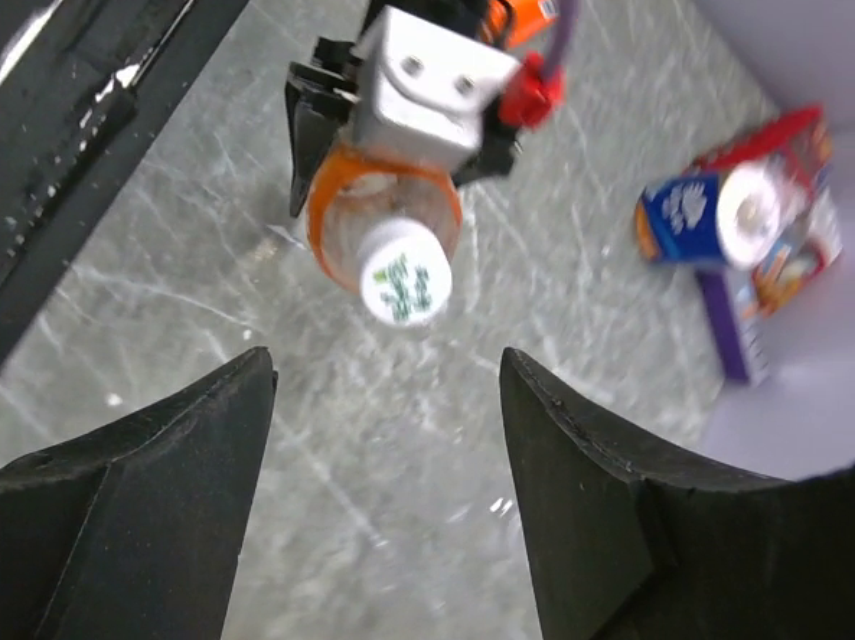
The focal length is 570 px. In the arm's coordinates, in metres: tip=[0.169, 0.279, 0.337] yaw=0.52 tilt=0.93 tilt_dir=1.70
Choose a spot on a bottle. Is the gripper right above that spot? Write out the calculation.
Bottle: at (385, 219)
Where the gripper would land: (208, 301)
Gap right in the image ≈ 0.020 m
Gap up in the image ≈ 0.041 m
Image right, in the arm's axes = (cos(yaw), sin(yaw)) = (cos(0.52), sin(0.52)) = (0.868, 0.497)
Image up, in the arm's axes = (-sin(yaw), cos(yaw)) = (-0.497, 0.868)
Move = gap right × image right + gap up × image up = 0.020 × (0.868, 0.497) + 0.041 × (-0.497, 0.868) = (-0.003, 0.046) m
Target = tip + move = (0.169, 0.279) + (-0.003, 0.046) = (0.166, 0.325) m
Distance to move = √((-0.003)² + 0.046²) = 0.046 m
Lined up (within 0.02 m)? 0.046 ≥ 0.02, so no
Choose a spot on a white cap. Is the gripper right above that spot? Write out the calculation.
White cap: at (401, 252)
Where the gripper would land: (208, 301)
Gap right in the image ≈ 0.016 m
Gap up in the image ≈ 0.029 m
Image right, in the arm's axes = (cos(yaw), sin(yaw)) = (cos(0.52), sin(0.52)) = (0.868, 0.497)
Image up, in the arm's axes = (-sin(yaw), cos(yaw)) = (-0.497, 0.868)
Move = gap right × image right + gap up × image up = 0.016 × (0.868, 0.497) + 0.029 × (-0.497, 0.868) = (-0.001, 0.033) m
Target = tip + move = (0.169, 0.279) + (-0.001, 0.033) = (0.168, 0.312) m
Distance to move = √((-0.001)² + 0.033²) = 0.033 m
Lined up (within 0.02 m)? 0.033 ≥ 0.02, so no
